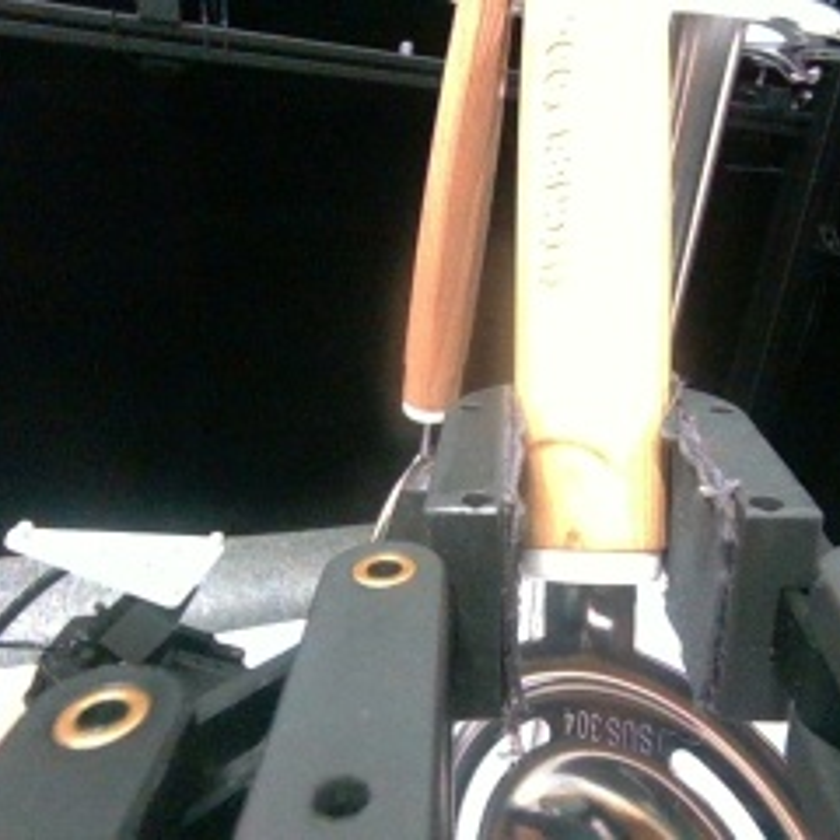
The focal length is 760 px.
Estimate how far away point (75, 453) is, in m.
1.20
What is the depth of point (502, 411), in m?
0.10
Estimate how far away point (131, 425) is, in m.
1.21
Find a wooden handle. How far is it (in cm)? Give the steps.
Position in the image: (453, 211)
Opposite edges: (421, 205), (486, 215)
Apparent size = √((486 - 421)² + (215 - 205)²) = 66 px
True size ≈ 1.8 cm
Depth = focal length × true size / apparent size = 760 × 1.8 / 66 = 20.7 cm
